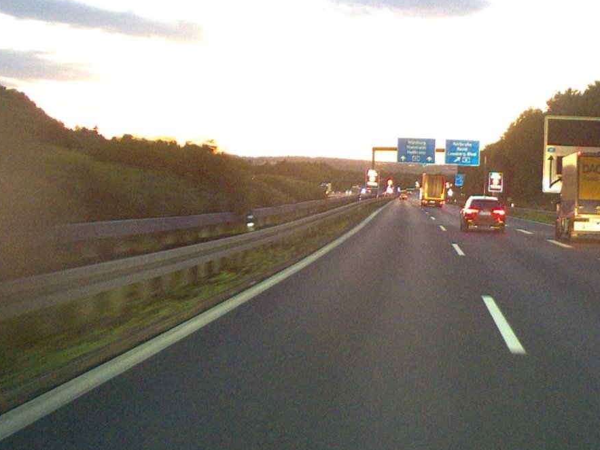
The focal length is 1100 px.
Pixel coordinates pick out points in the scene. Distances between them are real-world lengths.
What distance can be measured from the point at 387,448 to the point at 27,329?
6392 mm

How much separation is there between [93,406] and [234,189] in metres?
14.1

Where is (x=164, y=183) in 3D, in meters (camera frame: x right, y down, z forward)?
(-2.20, -0.66, 18.42)

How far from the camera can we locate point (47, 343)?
11667mm

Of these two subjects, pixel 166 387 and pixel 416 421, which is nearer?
pixel 416 421

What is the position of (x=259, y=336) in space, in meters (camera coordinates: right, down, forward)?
(-0.43, 1.17, 12.36)

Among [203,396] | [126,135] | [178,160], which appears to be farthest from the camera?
[126,135]

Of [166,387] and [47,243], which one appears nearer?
[166,387]

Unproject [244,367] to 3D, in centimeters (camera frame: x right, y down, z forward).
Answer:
(-49, 124, 1019)

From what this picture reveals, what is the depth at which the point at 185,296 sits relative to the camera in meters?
17.0

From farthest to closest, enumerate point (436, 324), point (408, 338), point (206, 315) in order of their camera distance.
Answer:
1. point (206, 315)
2. point (436, 324)
3. point (408, 338)

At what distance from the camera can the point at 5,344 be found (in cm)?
1074

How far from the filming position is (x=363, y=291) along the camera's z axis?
706 inches

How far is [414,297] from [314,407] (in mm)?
9035

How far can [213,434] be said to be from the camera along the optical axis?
24.0ft

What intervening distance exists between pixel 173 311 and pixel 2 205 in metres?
4.59

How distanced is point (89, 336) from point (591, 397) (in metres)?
5.95

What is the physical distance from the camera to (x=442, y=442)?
7.01 m

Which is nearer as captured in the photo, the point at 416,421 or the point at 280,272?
the point at 416,421

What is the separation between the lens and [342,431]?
7.38 m

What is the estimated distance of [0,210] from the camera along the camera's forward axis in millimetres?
10112

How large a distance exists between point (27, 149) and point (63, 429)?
15.9 ft

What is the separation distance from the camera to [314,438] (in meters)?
7.14
